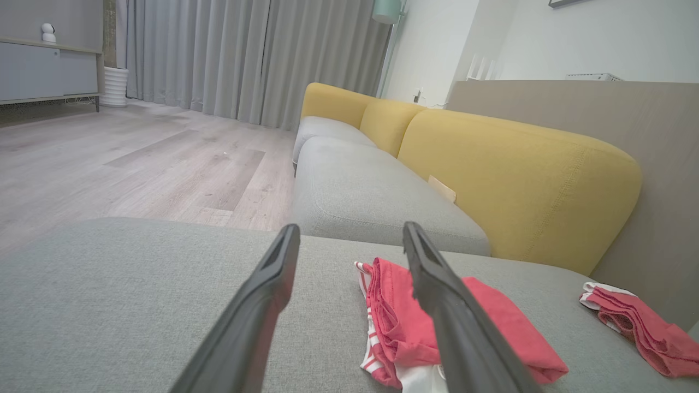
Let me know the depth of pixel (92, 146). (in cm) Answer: 152.3 cm
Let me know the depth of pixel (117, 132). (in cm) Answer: 187.8 cm
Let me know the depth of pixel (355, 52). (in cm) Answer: 341.9 cm
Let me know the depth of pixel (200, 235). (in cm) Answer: 40.0 cm
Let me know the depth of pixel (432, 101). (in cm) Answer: 206.1 cm
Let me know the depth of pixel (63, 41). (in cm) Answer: 211.6 cm
